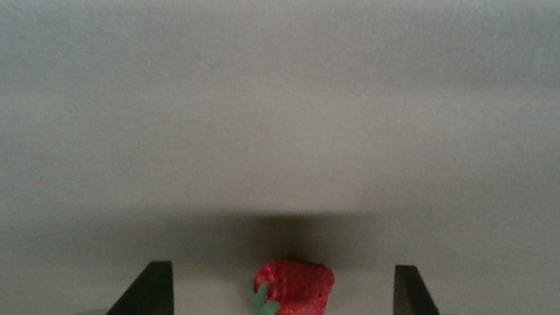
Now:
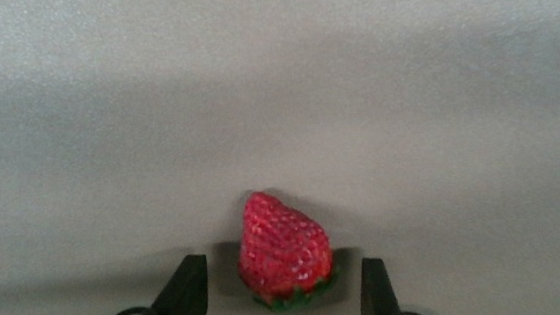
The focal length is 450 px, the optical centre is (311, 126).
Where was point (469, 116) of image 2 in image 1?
out of view
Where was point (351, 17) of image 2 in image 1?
[496, 68]
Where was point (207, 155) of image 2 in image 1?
[356, 167]
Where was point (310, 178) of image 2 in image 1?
[436, 194]
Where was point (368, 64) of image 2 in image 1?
[502, 107]
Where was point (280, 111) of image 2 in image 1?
[423, 138]
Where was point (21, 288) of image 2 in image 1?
[181, 257]
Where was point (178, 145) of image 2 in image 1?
[334, 156]
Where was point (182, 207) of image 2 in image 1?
[327, 206]
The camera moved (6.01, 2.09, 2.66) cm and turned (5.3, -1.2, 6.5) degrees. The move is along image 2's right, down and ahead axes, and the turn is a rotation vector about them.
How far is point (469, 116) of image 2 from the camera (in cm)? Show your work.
In image 1: out of view, so can't triangulate
Estimated depth ~ 15.4 cm
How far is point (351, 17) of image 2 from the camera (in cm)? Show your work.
In image 1: (496, 68)
Lens distortion: small
With the camera's turn undone = (496, 68) rotated by (-5.3, 1.2, -6.5) degrees = (500, 89)
Shift in x = 500 - 351 = 149 px
Pixels from centre = 500 - 311 = 189 px
Depth = (focal length * move right - pixels from centre * move ahead) / shift = (450 * 6.01 - 189 * 2.66) / 149 = (2704.5 - 502.74) / 149 = 2201.76 / 149 = 14.8 cm
